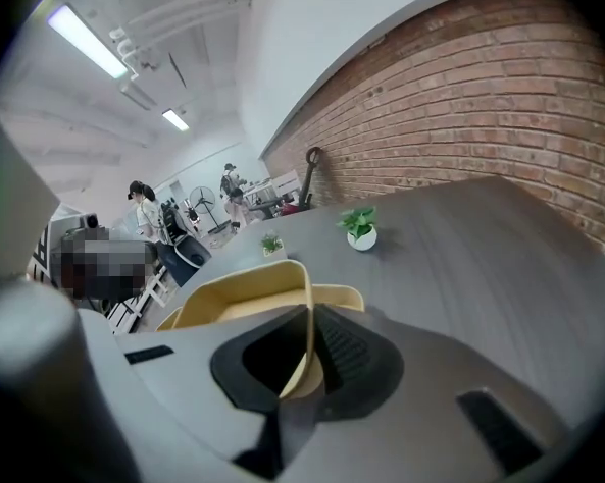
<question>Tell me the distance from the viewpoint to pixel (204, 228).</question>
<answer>439 centimeters</answer>
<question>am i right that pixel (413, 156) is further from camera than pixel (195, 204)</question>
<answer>Nope</answer>
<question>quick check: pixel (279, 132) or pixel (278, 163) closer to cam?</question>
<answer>Pixel (279, 132)</answer>
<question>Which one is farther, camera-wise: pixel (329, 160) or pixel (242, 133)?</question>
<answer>Pixel (242, 133)</answer>
